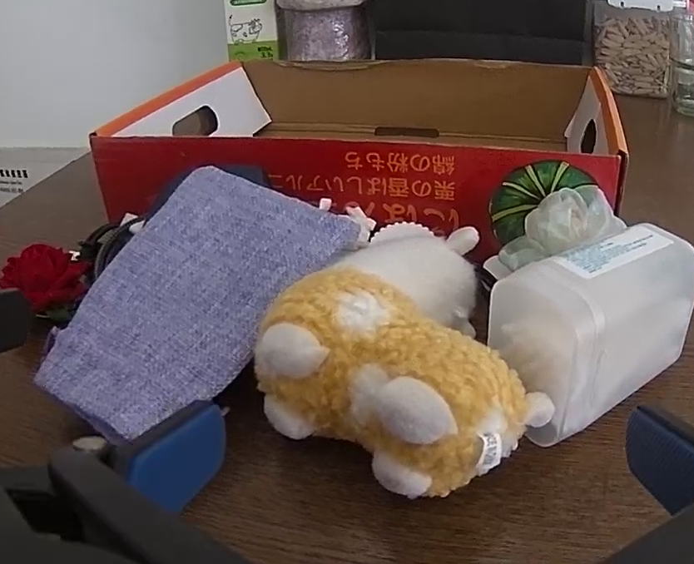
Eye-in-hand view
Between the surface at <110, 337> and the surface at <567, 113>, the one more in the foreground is the surface at <110, 337>.
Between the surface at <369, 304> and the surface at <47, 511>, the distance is 150 mm.
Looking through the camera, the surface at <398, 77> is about 524 mm away.
